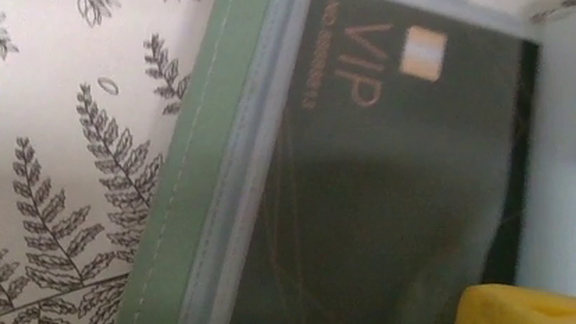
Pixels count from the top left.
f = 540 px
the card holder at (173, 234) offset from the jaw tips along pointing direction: 2.0cm
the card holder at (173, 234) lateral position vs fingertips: Left: 1.1cm
